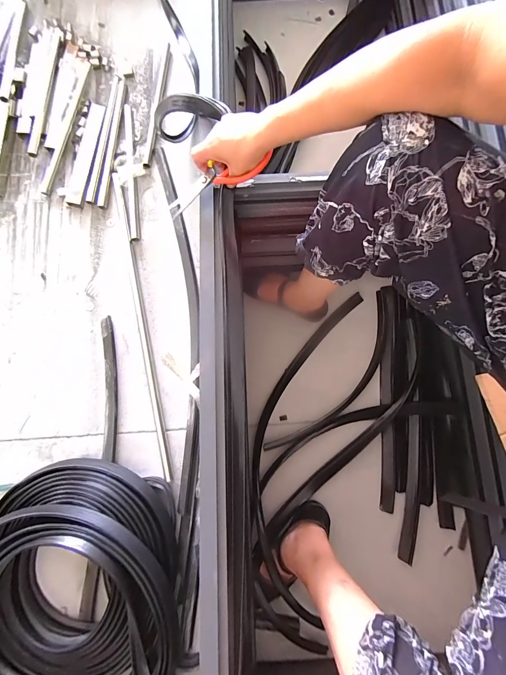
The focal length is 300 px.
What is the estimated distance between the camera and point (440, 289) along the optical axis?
0.356m

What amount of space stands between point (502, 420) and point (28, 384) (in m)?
1.026

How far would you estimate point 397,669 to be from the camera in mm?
379

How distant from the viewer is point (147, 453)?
2.412 feet

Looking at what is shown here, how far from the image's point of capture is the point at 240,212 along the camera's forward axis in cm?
56.9

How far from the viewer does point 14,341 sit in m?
0.788

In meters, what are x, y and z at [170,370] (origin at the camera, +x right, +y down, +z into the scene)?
(-0.207, 0.078, 0.762)

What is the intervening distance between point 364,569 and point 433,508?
21.7 cm

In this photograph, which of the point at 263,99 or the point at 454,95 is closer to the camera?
the point at 454,95

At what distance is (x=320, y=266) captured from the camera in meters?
0.463

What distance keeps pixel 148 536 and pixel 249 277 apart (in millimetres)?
612

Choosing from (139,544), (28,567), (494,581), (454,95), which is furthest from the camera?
(28,567)

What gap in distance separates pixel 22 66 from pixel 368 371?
1.381 m

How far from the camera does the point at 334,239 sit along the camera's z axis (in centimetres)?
39.6

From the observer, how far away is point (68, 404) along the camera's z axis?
764 millimetres

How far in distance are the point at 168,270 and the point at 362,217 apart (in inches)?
23.20

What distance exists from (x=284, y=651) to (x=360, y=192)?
0.932m

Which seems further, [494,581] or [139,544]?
[139,544]

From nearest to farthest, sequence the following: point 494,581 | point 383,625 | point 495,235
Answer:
point 495,235, point 494,581, point 383,625

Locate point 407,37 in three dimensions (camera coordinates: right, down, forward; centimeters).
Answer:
(13.9, -27.1, 24.4)

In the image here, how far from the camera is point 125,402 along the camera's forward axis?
29.67 inches

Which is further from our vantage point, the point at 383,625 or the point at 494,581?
the point at 383,625

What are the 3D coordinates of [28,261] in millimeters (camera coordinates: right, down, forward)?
(-617, -215, 815)
